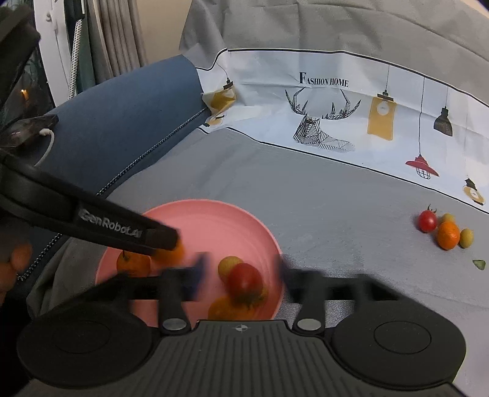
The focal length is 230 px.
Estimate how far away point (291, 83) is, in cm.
48.7
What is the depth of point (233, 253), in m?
0.24
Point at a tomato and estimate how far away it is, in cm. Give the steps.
Location: (245, 282)
Endpoints: (227, 279), (263, 286)
Size in pixels = sqrt((263 - 227)**2 + (286 - 279)**2) = 37 px
Actual size ~ 3.1 cm
Depth = focal length * actual size / size in pixels = 230 * 3.1 / 37 = 19.3 cm
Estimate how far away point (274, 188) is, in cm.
33.5
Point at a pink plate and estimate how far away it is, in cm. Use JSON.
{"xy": [221, 229], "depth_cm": 26.7}
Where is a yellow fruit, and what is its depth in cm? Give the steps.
Location: (226, 264)
Endpoints: (219, 275), (236, 256)
Size in pixels = sqrt((236 - 219)**2 + (275 - 256)**2) = 25 px
Actual size ~ 2.5 cm
Depth = focal length * actual size / size in pixels = 230 * 2.5 / 25 = 23.0 cm
